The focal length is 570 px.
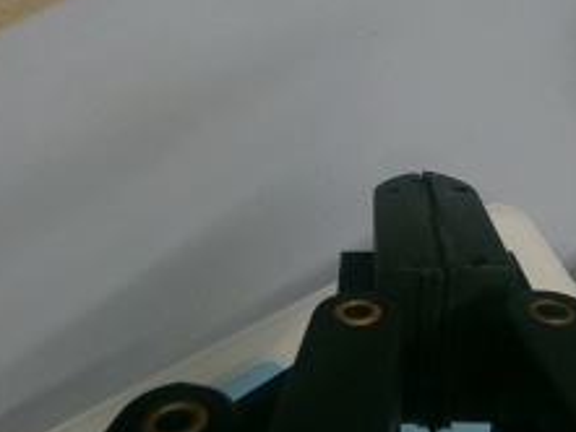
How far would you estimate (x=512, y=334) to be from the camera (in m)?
0.070

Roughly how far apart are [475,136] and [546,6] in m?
0.078

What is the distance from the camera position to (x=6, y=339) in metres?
0.178

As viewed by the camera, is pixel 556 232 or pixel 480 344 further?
pixel 556 232

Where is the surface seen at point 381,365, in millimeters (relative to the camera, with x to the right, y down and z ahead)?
(11, 17, 63)

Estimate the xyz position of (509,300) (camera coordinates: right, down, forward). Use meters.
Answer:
(0.030, 0.012, 0.074)

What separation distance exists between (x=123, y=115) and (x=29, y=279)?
0.061 metres

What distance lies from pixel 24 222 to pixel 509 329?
0.163m

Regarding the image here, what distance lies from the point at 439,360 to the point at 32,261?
0.145 m

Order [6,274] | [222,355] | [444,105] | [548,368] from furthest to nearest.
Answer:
1. [444,105]
2. [6,274]
3. [222,355]
4. [548,368]

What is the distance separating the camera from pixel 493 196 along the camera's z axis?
0.640 feet

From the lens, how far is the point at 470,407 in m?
0.081

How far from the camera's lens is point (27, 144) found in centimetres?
19.9

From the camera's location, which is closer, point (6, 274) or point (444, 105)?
point (6, 274)

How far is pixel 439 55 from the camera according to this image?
0.711 feet

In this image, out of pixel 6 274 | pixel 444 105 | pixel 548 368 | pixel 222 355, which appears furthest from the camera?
pixel 444 105

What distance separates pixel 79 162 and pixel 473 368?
156mm

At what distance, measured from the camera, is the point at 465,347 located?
0.261ft

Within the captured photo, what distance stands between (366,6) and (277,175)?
0.277 ft

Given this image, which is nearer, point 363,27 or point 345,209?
point 345,209

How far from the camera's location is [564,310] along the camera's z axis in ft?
0.233

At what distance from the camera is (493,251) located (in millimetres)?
82

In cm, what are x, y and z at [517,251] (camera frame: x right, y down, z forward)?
(6.6, 1.0, 15.7)
